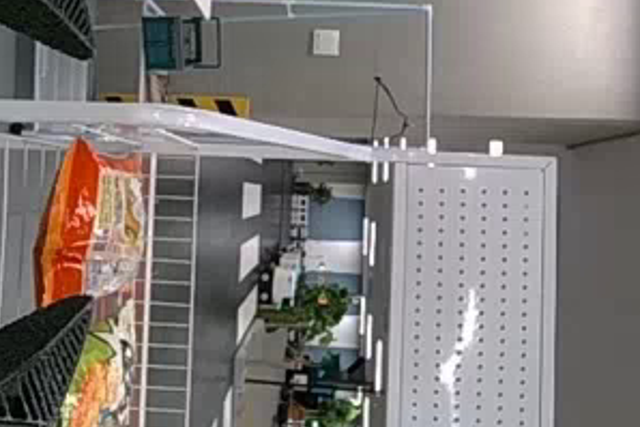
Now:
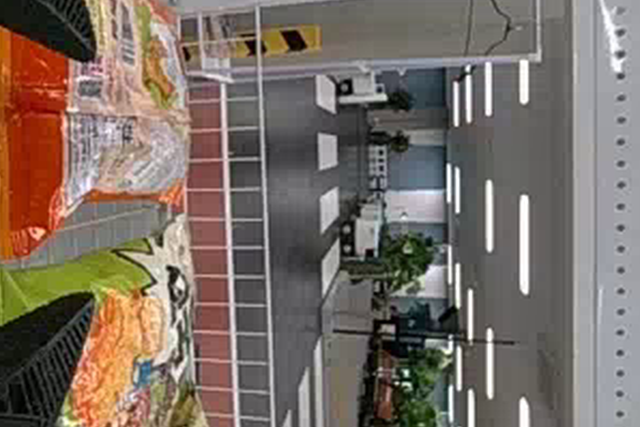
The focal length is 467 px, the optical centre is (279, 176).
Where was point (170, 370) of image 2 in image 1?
[118, 415]
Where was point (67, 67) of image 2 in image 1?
[89, 234]
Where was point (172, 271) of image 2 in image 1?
[124, 344]
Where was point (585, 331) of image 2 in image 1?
[394, 390]
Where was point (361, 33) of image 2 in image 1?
[287, 109]
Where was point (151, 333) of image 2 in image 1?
[110, 390]
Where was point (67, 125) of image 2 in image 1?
[86, 268]
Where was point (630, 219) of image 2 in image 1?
[422, 319]
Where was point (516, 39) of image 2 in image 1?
[411, 134]
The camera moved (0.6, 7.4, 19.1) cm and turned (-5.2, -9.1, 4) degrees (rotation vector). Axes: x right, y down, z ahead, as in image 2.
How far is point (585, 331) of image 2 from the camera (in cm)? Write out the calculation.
Same point in image 1: (394, 390)
Lens distortion: small
With the camera's turn undone = (394, 390) rotated by (5.2, 9.1, -4) degrees = (484, 340)
Disparity in x = 484 − 585 = -101 px
Pixels from centre = 484 − 279 = 205 px
Depth = (focal length × move right − pixels from centre × move ahead) ÷ disparity = (467 × 0.6 − 205 × 19.1) ÷ (-101) = (280.2 − 3915.5) ÷ (-101) = -3635.3 ÷ (-101) = 36.0 cm
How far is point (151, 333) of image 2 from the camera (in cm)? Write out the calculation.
Same point in image 1: (110, 390)
Lens distortion: small
With the camera's turn undone = (110, 390) rotated by (5.2, 9.1, -4) degrees = (207, 341)
Disparity in x = 207 − 151 = 56 px
Pixels from centre = 207 − 279 = -72 px
Depth = (focal length × move right − pixels from centre × move ahead) ÷ disparity = (467 × 0.6 − (-72) × 19.1) ÷ 56 = (280.2 − (-1375.2)) ÷ 56 = 1655.4 ÷ 56 = 29.6 cm
